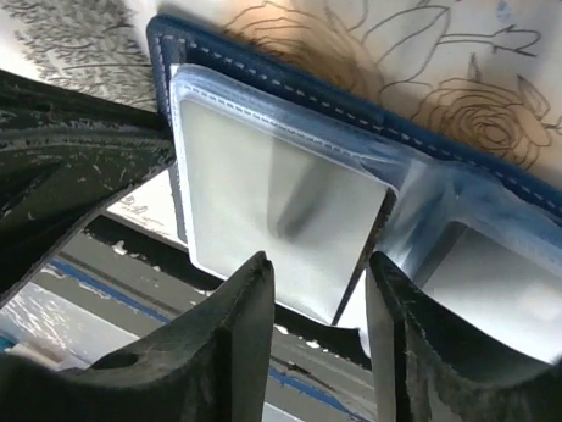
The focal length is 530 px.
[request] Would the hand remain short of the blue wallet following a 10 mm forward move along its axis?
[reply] yes
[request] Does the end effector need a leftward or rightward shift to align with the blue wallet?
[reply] left
